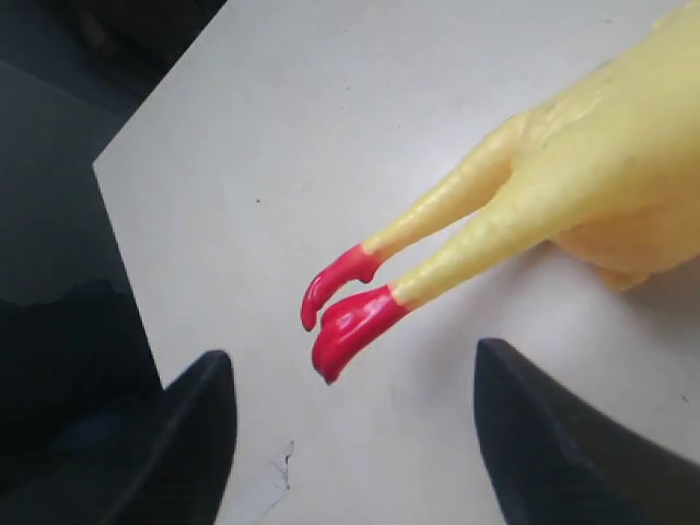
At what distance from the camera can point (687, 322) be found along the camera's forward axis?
21.0 centimetres

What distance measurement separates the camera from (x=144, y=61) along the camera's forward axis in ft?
4.563

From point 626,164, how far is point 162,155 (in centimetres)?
39.0

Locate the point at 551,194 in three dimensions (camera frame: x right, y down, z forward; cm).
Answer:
(6.0, -1.4, 16.1)

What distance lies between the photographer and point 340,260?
0.749 feet

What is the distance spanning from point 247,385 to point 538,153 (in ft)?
0.745

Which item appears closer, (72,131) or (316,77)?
(316,77)

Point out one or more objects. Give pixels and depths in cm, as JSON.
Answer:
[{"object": "whole rubber chicken", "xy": [580, 175], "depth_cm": 15.9}]

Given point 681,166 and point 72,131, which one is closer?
point 681,166

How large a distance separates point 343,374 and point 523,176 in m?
0.162

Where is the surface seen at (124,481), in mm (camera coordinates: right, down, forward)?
(-29, 31, 70)

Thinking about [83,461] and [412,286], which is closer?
[83,461]

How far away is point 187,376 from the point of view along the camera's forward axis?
10.2 centimetres

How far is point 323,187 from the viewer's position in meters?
0.343

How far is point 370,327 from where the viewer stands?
0.581 feet

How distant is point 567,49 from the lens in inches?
10.92

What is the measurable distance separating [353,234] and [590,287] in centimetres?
13.2

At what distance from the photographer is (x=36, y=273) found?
3.875 feet
